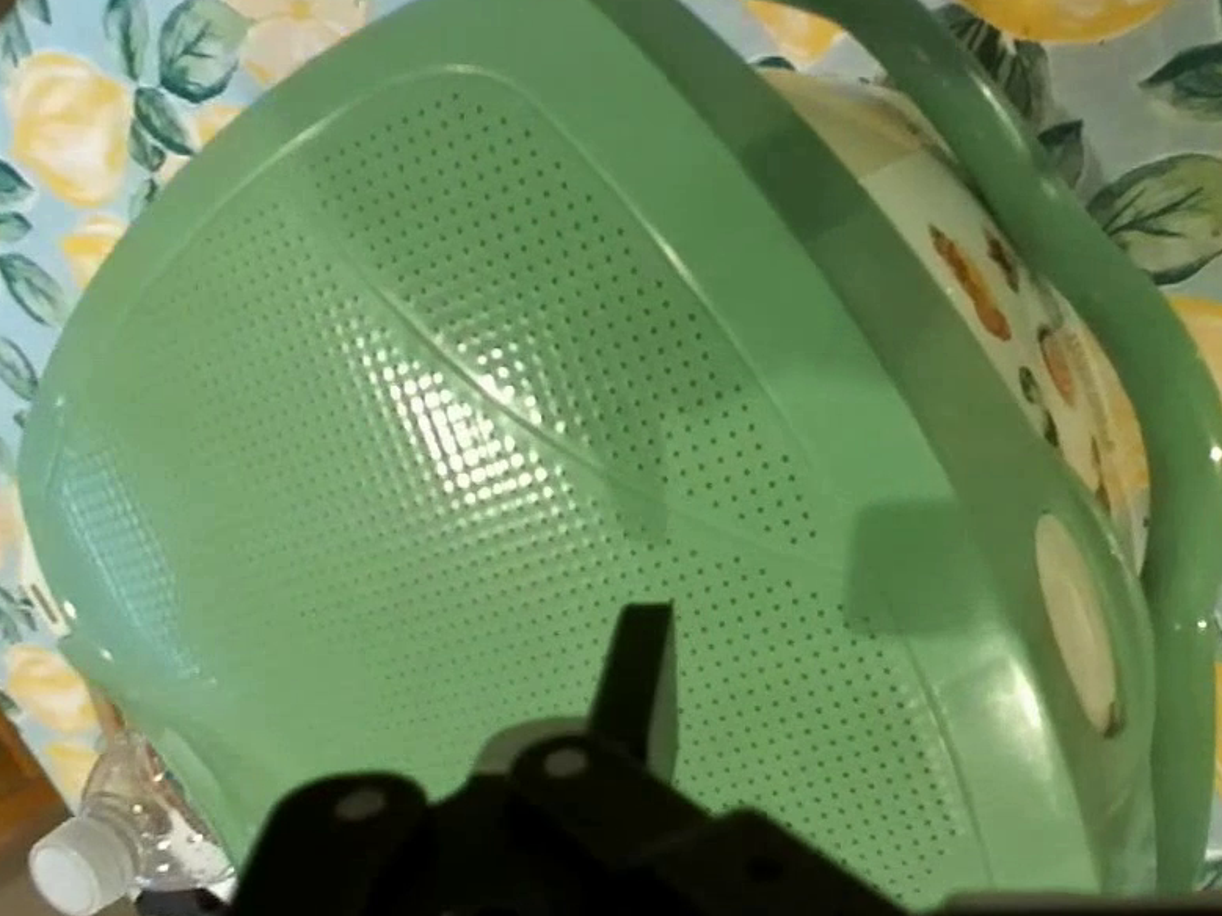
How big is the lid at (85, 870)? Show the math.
Real span ≈ 2.9 cm
Endpoints: (55, 829), (109, 904)
Span in pixels = √((109 - 55)² + (904 - 829)²) = 92 px
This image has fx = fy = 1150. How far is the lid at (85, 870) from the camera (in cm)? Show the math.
Distance = focal length · real span / span in pixels = 1150 · 2.9 / 92 = 36.2 cm
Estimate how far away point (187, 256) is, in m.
0.212
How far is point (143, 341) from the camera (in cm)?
22.1
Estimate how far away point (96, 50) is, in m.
0.510
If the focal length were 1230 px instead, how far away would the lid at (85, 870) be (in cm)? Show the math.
Distance = focal length · real span / span in pixels = 1230 · 2.9 / 92 = 38.8 cm
